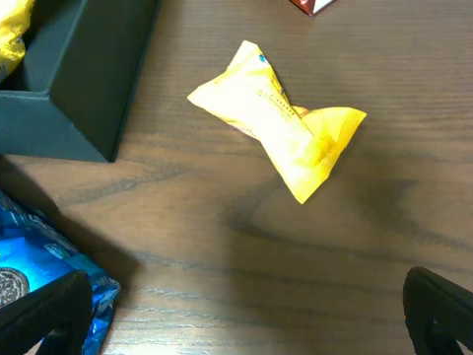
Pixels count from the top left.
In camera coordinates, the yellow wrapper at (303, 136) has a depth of 19 cm.
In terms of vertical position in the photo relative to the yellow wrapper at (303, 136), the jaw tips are further down.
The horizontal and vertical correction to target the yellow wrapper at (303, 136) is 3 cm to the right and 1 cm up.
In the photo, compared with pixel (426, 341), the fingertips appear higher.
